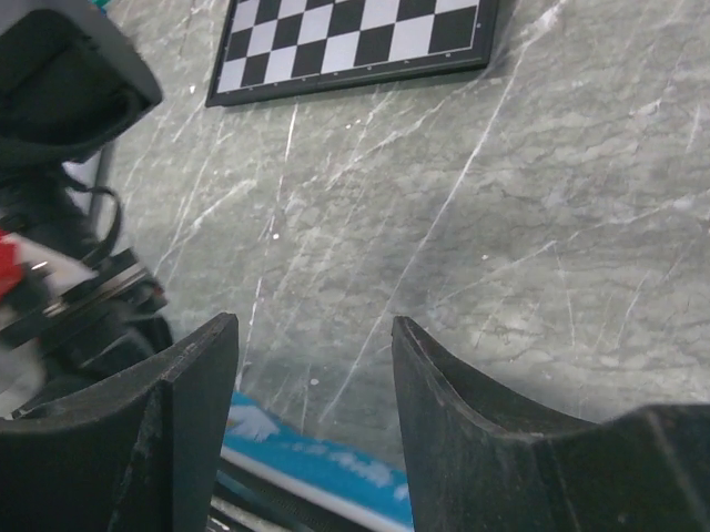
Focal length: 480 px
the spot at pixel x=456, y=461 depth estimate:
7.1 cm.
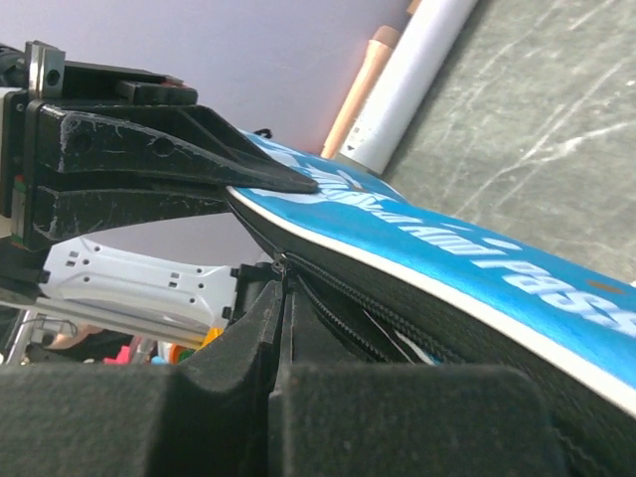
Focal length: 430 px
the spot at pixel x=218, y=174 depth estimate:
19.6 cm.
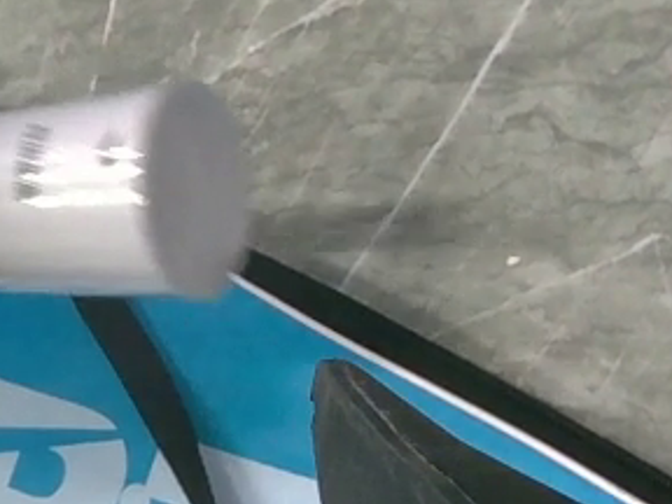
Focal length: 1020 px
the spot at pixel x=670, y=253 depth estimate:
35.7 cm.
